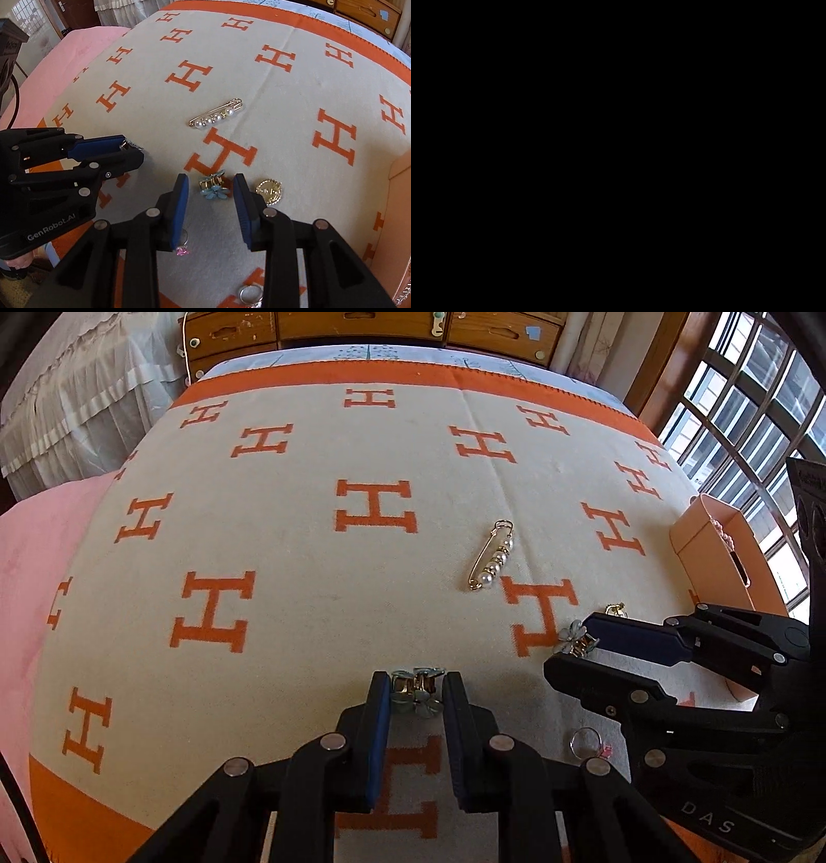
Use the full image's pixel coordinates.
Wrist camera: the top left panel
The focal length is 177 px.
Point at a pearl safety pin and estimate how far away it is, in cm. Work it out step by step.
Location: (217, 117)
Endpoints: (192, 126), (242, 103)
Apparent size = sqrt((242 - 192)^2 + (126 - 103)^2) = 55 px
Real size ≈ 5.2 cm
Depth = focal length * real size / apparent size = 177 * 5.2 / 55 = 16.7 cm
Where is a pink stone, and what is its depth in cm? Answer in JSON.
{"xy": [182, 250], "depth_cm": 10.7}
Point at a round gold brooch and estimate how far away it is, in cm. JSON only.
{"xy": [269, 192], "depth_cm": 11.9}
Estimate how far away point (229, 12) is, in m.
0.292
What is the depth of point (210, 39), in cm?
24.1
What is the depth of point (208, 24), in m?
0.272
